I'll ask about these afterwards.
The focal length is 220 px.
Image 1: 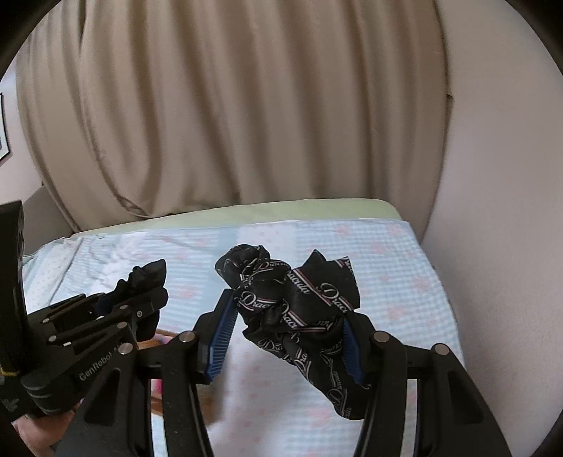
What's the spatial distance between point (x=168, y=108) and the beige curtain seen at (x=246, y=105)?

about 28.7 cm

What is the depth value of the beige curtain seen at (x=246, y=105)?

about 60.8 cm

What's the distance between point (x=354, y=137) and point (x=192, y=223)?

about 68.2 cm

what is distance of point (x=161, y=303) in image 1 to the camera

about 16.0 cm

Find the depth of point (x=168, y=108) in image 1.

about 58.6 cm

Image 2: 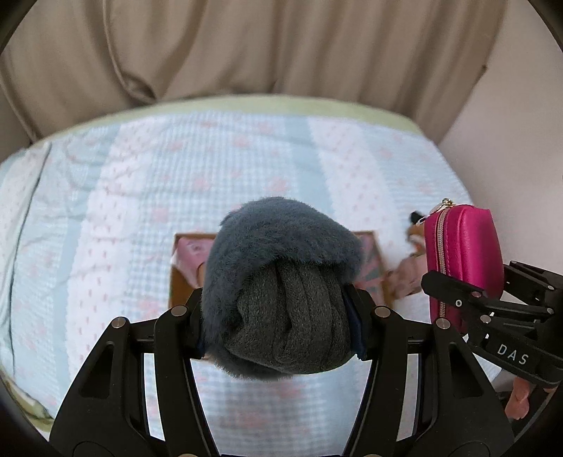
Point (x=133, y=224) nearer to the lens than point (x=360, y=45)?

yes

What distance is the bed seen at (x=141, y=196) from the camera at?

about 41.4 cm

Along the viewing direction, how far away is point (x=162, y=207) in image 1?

about 85.7 cm

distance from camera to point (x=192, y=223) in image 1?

about 78.6 cm

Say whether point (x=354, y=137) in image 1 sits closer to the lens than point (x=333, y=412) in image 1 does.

no

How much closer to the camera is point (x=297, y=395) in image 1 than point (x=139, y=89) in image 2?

18.2 cm

